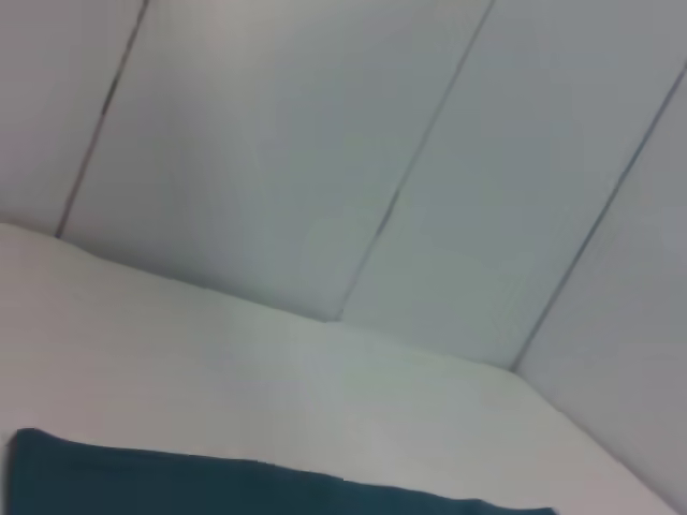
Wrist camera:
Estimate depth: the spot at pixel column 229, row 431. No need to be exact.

Approx. 56 cm.

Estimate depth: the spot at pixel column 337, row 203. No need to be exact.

Approx. 91 cm.

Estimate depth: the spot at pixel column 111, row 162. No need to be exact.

Approx. 78 cm.

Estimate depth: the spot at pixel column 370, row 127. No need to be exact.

Approx. 89 cm.

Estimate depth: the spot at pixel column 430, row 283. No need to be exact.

Approx. 103 cm.

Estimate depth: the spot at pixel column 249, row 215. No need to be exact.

Approx. 87 cm.

